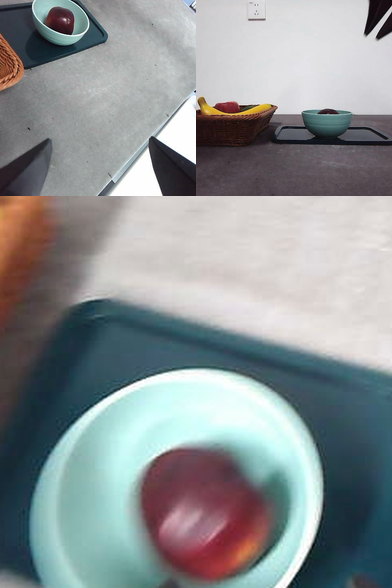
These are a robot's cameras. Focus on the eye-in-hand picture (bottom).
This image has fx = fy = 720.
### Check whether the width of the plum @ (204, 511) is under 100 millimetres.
Yep.

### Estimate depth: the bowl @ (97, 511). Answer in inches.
13.1 inches.

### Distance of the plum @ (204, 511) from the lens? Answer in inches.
11.7 inches.

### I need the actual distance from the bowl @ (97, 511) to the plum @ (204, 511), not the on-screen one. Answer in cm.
6.3 centimetres.

